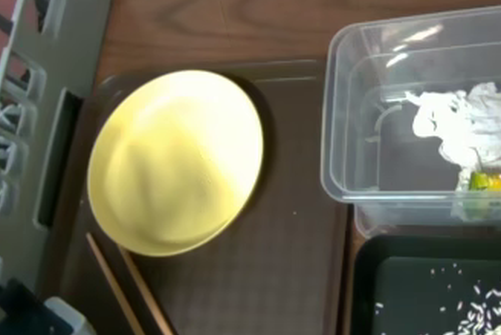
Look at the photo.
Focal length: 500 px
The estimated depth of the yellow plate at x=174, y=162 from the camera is 19.1 inches.
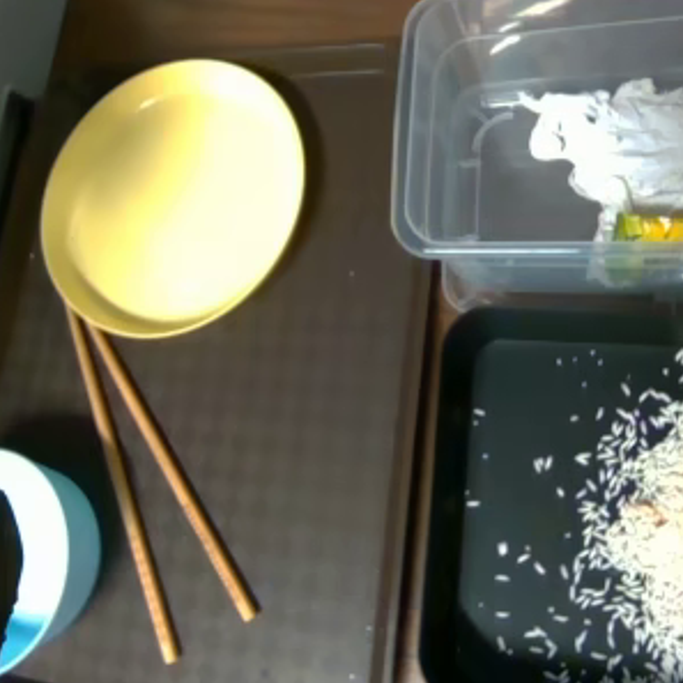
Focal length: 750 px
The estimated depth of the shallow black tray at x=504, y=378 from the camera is 15.6 inches.
